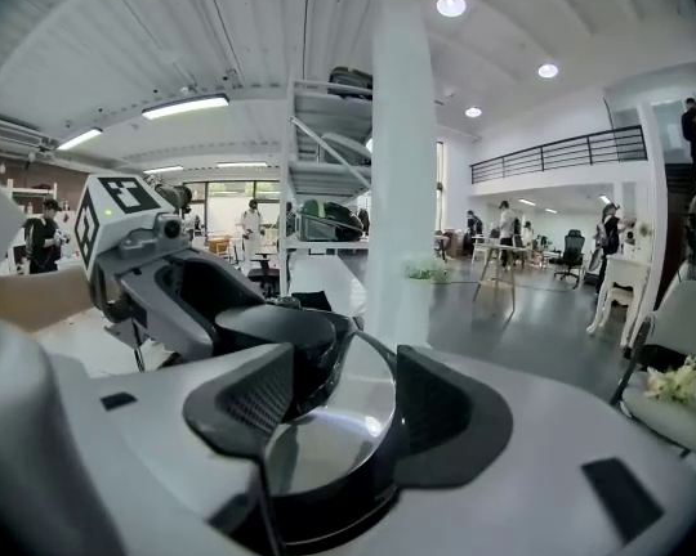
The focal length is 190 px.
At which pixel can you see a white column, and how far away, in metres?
[401,164], 0.715 metres

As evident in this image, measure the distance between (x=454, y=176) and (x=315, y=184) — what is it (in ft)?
18.389

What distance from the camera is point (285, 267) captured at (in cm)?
97.1

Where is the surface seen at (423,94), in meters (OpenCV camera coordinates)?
(0.355, -0.832, 0.629)

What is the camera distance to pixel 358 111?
93.1 cm

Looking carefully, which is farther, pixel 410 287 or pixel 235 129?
pixel 235 129

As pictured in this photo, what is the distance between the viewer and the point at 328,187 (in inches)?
56.63

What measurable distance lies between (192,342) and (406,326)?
513 mm

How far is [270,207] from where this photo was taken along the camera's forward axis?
4.532 metres

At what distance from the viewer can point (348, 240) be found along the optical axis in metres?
1.118

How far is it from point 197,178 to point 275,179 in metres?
2.105

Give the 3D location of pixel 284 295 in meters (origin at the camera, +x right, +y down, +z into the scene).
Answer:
(-0.336, 0.096, 1.006)

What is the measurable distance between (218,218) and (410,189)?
17.000ft

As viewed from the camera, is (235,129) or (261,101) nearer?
(261,101)

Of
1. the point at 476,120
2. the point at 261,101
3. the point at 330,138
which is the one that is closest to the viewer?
the point at 330,138

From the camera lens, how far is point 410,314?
517mm

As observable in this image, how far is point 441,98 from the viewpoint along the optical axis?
11.747ft

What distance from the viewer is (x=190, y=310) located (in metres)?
0.115
